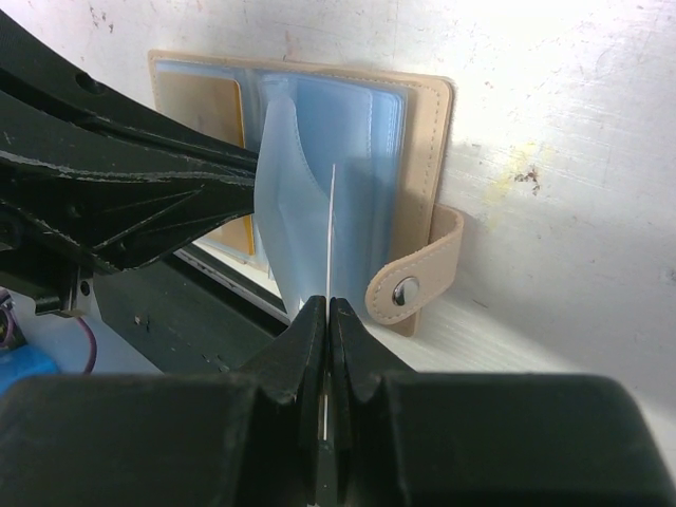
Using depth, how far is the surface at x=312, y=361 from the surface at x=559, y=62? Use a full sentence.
The vector from the surface at x=312, y=361 to the surface at x=559, y=62 has a length of 10.0 centimetres.
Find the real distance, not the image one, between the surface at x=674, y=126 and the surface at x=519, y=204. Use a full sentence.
A string stretched from the surface at x=674, y=126 to the surface at x=519, y=204 would measure 4.2 centimetres.
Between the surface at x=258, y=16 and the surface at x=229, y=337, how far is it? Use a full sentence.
The surface at x=229, y=337 and the surface at x=258, y=16 sit about 19.5 centimetres from each other.
